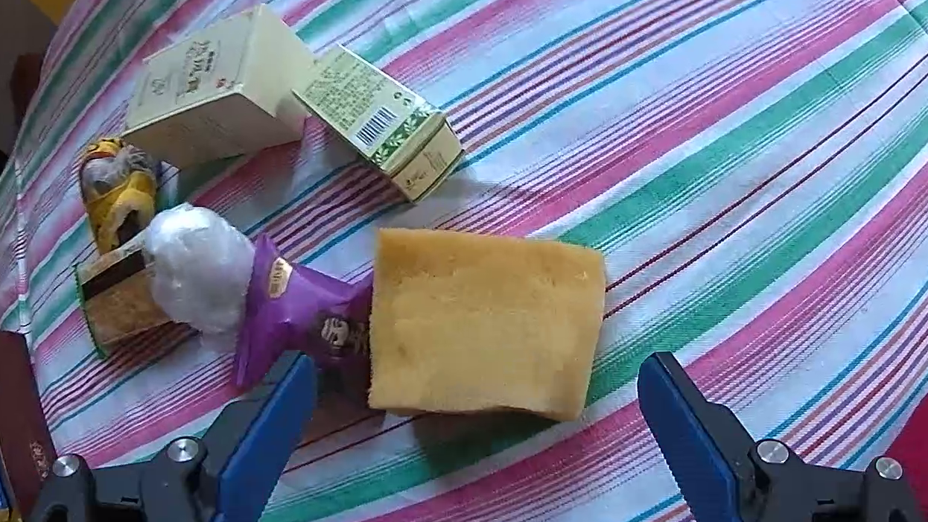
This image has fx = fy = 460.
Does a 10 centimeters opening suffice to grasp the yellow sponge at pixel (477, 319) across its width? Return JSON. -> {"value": true}
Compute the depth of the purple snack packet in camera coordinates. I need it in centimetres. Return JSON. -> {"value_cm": 14.1}
